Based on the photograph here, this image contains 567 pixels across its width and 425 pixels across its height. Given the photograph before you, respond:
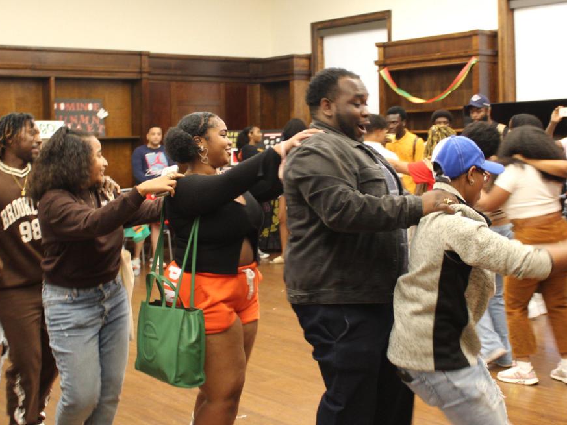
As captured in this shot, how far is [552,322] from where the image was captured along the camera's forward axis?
15.2ft

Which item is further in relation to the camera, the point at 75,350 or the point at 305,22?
the point at 305,22

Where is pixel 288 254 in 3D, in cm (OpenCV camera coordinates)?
(2, 13, 273)

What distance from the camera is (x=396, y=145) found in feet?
24.5

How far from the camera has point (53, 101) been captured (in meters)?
10.8

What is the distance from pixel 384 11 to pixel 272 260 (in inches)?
150

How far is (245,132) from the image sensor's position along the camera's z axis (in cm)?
966

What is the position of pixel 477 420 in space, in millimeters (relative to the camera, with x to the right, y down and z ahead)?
(560, 598, 2441)

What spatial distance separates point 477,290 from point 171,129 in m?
1.23

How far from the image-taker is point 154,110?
38.0 ft

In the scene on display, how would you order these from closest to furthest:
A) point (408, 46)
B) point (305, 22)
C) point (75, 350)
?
point (75, 350) → point (408, 46) → point (305, 22)

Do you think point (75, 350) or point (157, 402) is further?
point (157, 402)

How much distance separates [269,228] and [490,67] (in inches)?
126

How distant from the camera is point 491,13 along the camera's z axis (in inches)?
386

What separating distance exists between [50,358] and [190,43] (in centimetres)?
884

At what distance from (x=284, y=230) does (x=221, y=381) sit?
14.9ft

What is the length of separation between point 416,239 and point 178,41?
32.9 ft

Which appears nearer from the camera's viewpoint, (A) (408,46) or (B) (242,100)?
(A) (408,46)

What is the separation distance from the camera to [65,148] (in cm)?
329

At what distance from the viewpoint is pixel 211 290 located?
302cm

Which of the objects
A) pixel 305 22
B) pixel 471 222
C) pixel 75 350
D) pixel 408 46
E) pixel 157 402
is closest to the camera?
pixel 471 222

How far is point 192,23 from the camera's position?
1211cm

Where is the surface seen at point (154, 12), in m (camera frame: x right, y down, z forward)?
(-1.81, -2.83, 11.75)
